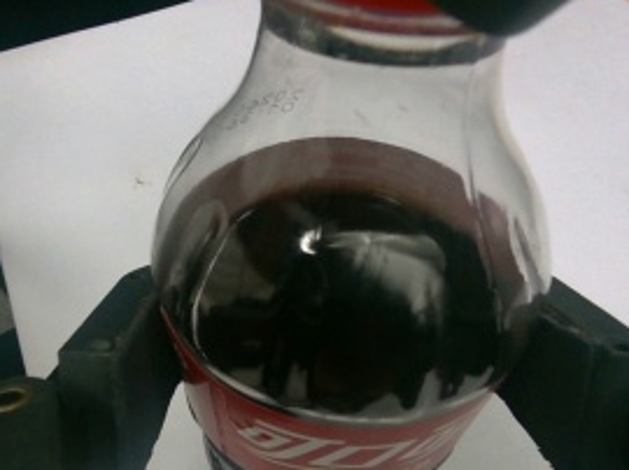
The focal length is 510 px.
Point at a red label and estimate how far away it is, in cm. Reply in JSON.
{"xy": [317, 457], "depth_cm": 7.9}
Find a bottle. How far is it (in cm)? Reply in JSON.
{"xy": [352, 275], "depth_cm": 6.8}
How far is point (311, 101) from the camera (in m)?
0.06
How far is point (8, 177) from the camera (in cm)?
29.5
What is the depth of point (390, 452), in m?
0.08
